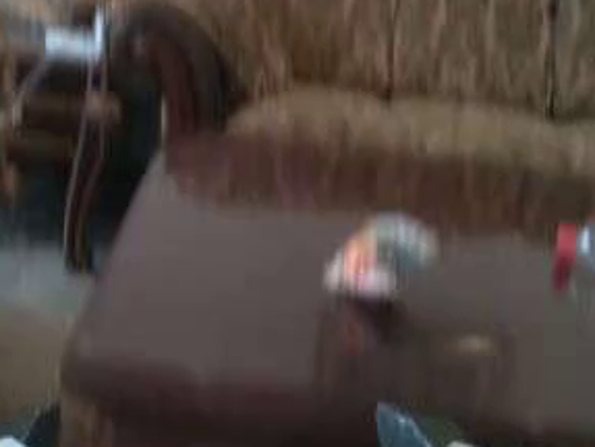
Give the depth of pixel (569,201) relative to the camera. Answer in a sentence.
The camera sees pixel (569,201) at a depth of 126.4 centimeters.
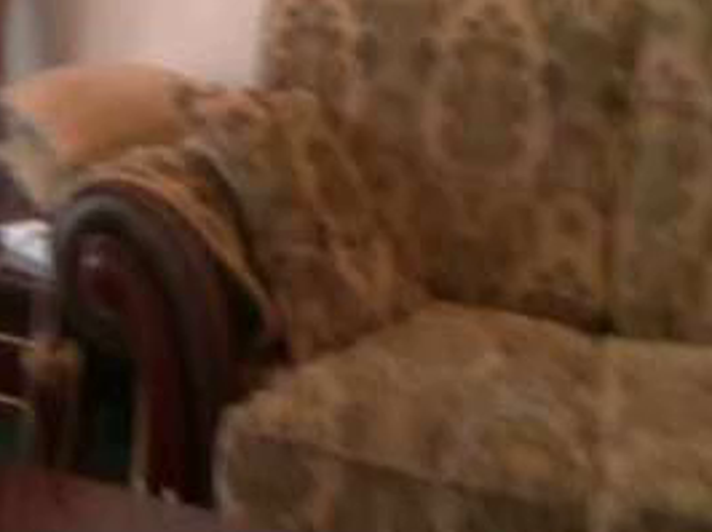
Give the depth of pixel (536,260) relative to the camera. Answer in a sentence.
The camera sees pixel (536,260) at a depth of 171.4 centimeters.
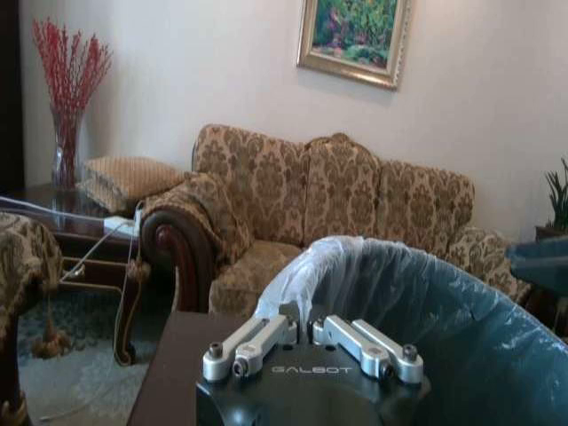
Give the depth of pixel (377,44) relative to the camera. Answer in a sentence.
The camera sees pixel (377,44) at a depth of 218.0 centimeters.
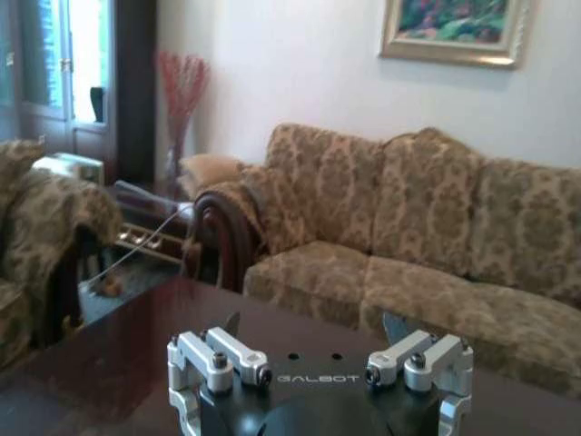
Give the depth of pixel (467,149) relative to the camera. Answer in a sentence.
The camera sees pixel (467,149) at a depth of 174.8 centimeters.
